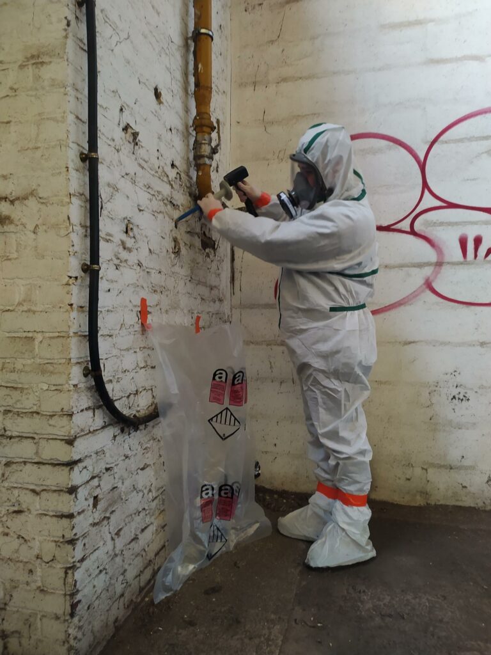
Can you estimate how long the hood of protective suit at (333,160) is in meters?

0.34 meters

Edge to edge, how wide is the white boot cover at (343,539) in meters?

0.20 meters

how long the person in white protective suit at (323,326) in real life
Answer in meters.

1.67 meters

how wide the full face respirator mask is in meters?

0.21 meters

